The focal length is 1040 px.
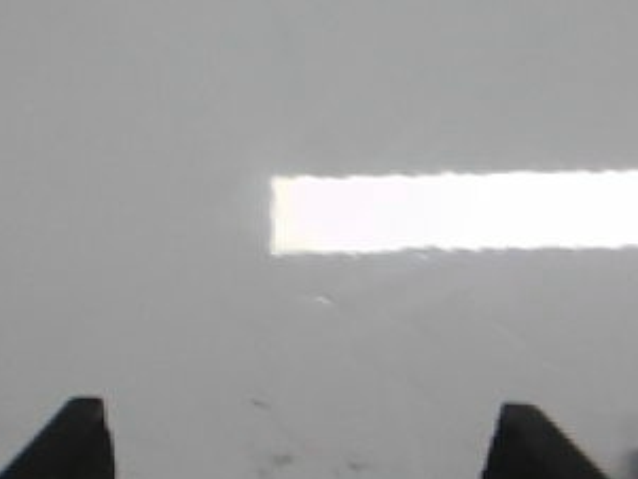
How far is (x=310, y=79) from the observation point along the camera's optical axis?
0.352 m

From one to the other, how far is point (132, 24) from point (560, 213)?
0.157 metres

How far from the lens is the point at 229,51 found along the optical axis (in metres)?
0.353

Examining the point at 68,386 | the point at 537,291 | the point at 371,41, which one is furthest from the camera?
the point at 371,41

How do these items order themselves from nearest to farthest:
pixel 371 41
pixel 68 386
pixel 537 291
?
pixel 68 386, pixel 537 291, pixel 371 41

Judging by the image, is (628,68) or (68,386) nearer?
(68,386)

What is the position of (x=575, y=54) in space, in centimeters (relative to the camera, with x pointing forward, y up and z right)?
(36.7, 6.6, 9.1)

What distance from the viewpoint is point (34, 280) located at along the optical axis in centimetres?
31.5

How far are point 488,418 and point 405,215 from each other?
6.8 cm

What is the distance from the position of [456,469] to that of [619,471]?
0.159 feet

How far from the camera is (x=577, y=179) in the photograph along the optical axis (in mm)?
348

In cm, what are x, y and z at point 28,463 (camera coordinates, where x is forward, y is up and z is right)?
(9.6, -2.0, -2.6)

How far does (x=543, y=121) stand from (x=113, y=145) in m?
0.145

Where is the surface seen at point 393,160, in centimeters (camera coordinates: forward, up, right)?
(34.4, 2.6, 2.5)

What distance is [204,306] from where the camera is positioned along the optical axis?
0.318 metres

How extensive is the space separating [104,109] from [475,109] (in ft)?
0.409

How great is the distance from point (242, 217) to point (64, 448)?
0.767 ft

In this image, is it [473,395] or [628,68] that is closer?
[473,395]

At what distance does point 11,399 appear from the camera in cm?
30.2

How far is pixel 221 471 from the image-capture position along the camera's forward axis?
0.987 feet

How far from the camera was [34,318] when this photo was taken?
0.311 metres

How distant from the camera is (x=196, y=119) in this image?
0.342 m

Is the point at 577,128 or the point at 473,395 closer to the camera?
the point at 473,395
